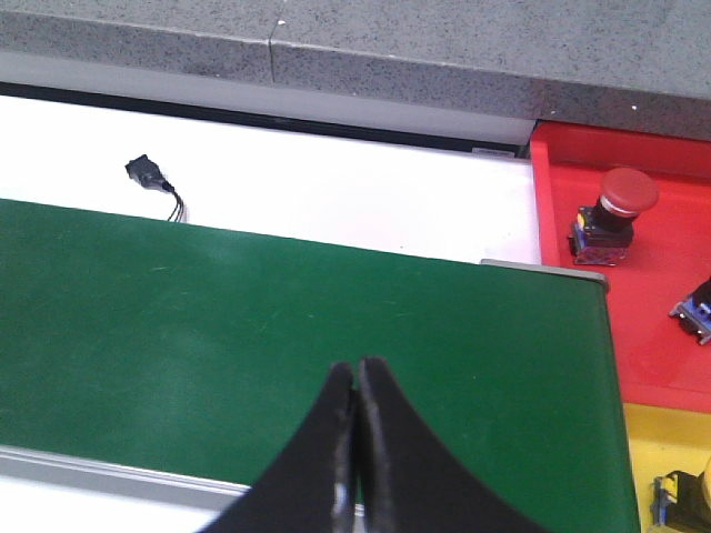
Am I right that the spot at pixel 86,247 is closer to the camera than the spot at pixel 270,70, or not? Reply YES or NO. YES
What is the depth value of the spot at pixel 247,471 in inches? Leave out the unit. 10.2
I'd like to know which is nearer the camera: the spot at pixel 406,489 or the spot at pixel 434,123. spot at pixel 406,489
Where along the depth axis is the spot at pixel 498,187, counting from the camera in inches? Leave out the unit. 18.5
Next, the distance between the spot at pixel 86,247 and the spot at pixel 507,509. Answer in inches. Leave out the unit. 12.8
